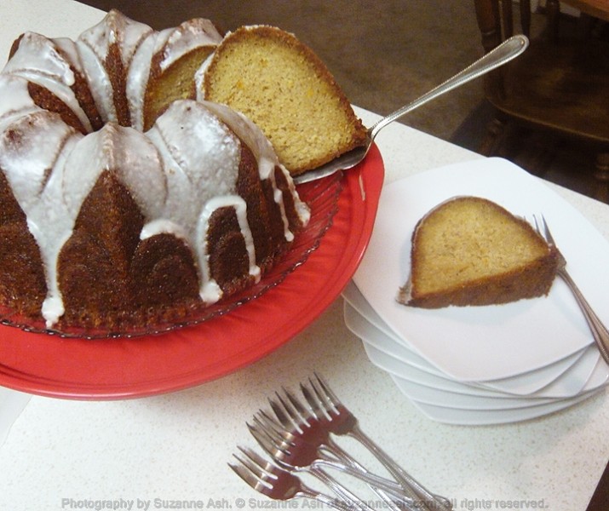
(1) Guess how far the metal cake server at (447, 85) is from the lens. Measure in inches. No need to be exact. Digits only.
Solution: 28
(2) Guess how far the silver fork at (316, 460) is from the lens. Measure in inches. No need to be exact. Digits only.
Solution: 24
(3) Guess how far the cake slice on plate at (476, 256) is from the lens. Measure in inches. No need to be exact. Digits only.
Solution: 27
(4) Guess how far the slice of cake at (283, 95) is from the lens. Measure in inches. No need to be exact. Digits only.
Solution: 27
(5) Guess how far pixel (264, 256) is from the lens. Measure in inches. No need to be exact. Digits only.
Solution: 25
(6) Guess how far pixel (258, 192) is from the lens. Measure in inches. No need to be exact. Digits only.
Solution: 24
